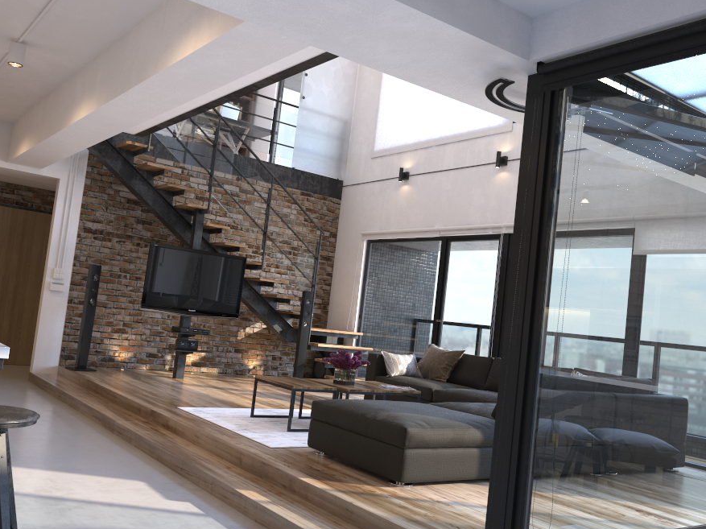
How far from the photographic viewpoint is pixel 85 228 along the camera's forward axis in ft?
27.9

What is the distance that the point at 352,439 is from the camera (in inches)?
172

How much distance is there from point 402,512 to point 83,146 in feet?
15.7

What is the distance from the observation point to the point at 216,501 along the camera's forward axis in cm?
407

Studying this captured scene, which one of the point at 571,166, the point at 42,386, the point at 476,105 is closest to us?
the point at 571,166

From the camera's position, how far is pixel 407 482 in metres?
4.01

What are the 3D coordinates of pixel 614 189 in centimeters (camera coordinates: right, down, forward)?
(100, -29, 273)

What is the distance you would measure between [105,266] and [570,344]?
23.0 feet

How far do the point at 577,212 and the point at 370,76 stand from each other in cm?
805

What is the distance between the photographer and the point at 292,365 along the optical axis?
10167 mm

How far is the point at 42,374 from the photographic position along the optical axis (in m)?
8.18

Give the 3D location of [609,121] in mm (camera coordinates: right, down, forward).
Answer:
(1006, -561, 2790)

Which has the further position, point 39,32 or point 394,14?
point 39,32

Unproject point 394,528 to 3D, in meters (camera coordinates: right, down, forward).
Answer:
(0.19, 1.21, 3.28)

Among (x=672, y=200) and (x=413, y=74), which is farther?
(x=413, y=74)

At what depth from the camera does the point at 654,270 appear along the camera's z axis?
255cm

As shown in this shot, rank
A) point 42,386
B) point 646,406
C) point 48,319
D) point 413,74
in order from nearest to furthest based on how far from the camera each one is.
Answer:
point 646,406 → point 413,74 → point 42,386 → point 48,319

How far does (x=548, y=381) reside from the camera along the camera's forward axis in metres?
2.86

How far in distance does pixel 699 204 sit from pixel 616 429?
2.80 feet

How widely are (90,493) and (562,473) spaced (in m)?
2.59

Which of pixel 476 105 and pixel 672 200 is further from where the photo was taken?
pixel 476 105

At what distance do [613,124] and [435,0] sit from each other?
2.75 feet

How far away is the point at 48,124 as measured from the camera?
6.48 meters
